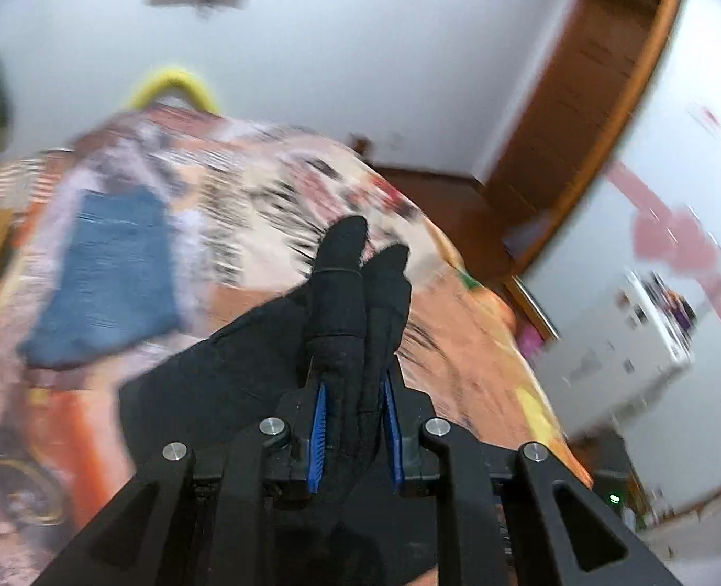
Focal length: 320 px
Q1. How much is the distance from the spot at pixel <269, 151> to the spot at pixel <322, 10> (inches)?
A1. 40.9 inches

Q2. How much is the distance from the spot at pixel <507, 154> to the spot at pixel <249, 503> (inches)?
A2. 99.1 inches

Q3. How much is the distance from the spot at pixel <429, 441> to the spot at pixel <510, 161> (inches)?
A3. 96.8 inches

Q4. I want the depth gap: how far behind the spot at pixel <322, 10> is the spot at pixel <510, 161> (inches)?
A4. 40.1 inches

